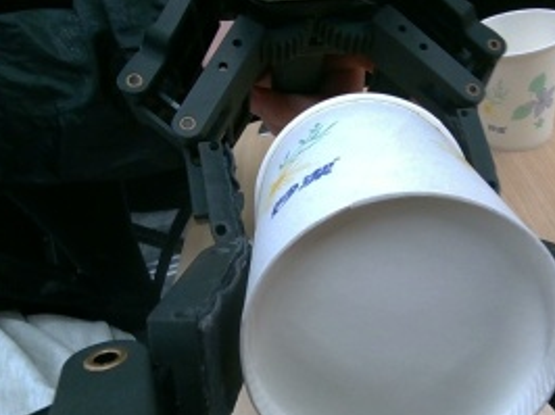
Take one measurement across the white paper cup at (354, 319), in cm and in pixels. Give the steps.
Physical size ≈ 5.0 cm
Opposite edges: (255, 403), (498, 199)
Size in the image = √((498 − 255)² + (403 − 199)²) = 317 px
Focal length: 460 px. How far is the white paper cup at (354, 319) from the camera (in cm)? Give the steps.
Distance from the camera = focal length × physical size / size in the image = 460 × 5.0 / 317 = 7.3 cm
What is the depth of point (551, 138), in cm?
34.3
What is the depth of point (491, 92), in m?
0.315
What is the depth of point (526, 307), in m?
0.073
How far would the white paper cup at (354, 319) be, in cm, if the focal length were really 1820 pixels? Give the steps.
Distance from the camera = focal length × physical size / size in the image = 1820 × 5.0 / 317 = 28.7 cm
